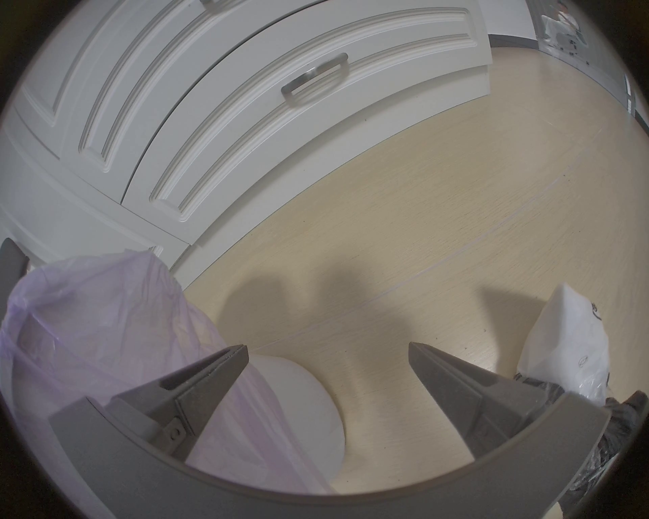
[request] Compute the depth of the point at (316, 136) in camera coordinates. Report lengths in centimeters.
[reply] 25.5 centimeters
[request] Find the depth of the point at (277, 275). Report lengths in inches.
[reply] 11.1 inches
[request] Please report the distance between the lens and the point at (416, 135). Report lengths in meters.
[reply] 0.258 meters
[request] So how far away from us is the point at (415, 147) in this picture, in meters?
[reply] 0.248 meters
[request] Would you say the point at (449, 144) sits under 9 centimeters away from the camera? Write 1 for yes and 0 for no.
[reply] 0
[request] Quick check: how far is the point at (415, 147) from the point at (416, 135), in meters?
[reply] 0.040 meters
